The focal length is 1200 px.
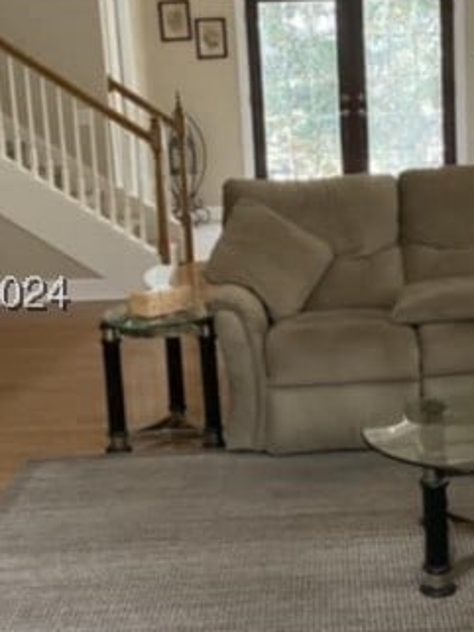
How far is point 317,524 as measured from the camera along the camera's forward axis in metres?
3.74

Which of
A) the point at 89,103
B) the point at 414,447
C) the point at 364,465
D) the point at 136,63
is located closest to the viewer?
the point at 414,447

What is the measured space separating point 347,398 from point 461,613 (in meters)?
1.29

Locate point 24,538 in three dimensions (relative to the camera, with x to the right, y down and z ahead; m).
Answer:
(-0.66, 0.69, 3.83)

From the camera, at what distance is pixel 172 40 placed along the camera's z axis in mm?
10333

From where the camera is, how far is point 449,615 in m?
3.09

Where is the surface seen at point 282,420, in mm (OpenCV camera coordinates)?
(165, 374, 4308)

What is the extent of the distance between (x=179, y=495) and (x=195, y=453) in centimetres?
41

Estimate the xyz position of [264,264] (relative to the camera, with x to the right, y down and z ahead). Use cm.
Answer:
(11, -19, 452)

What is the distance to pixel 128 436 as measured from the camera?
184 inches

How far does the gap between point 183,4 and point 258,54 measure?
0.75 m

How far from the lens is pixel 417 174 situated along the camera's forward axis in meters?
4.95

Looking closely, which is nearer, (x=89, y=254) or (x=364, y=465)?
(x=364, y=465)

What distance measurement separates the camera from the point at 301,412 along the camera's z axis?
430cm

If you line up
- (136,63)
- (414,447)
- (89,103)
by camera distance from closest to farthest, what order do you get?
(414,447) → (89,103) → (136,63)

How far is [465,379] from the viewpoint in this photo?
419 centimetres

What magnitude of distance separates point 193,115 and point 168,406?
572cm

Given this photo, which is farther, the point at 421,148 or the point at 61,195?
the point at 421,148

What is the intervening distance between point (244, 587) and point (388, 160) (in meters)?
7.74

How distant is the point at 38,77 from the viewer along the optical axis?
7976 millimetres

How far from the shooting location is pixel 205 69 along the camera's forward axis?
1035cm

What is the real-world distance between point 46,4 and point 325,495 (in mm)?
5287

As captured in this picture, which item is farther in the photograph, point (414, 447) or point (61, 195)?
point (61, 195)
